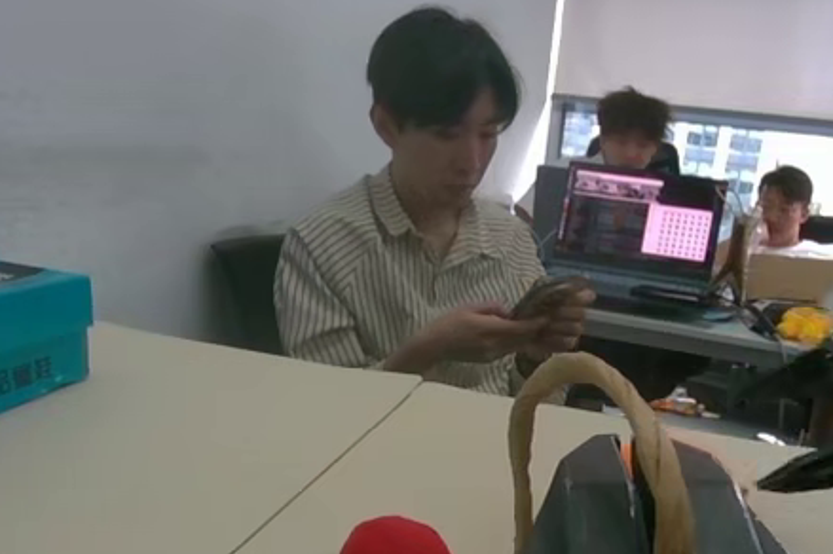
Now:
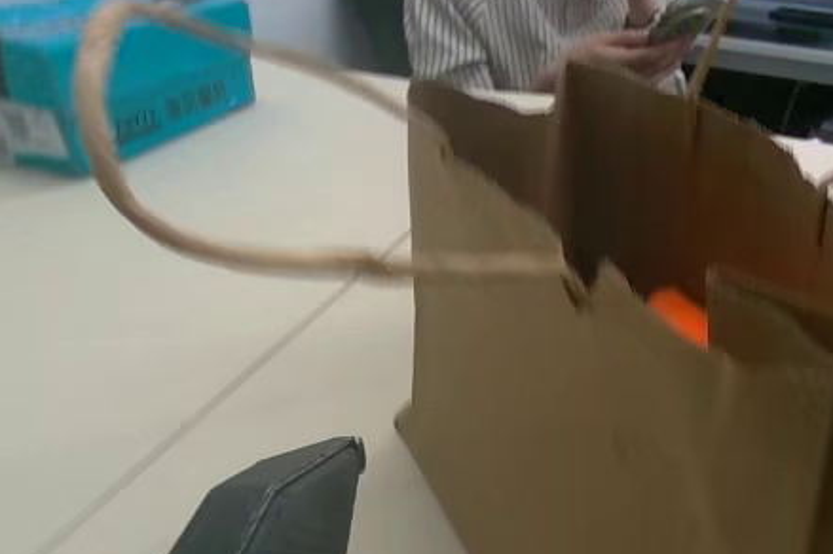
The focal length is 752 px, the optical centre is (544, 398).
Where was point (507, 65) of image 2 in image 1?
[375, 331]
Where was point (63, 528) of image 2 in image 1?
out of view
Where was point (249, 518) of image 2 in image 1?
on the gripper
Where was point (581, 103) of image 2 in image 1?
moved
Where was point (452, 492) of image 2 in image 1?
out of view
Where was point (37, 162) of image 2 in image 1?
out of view
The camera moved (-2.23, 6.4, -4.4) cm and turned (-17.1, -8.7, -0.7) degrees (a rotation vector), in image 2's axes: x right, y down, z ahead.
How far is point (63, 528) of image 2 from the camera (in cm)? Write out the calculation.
Same point in image 1: out of view, so can't triangulate
Depth ≈ 30.2 cm
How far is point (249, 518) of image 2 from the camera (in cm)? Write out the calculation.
Same point in image 1: it moves with the camera, so can't triangulate
Depth ≈ 6.9 cm
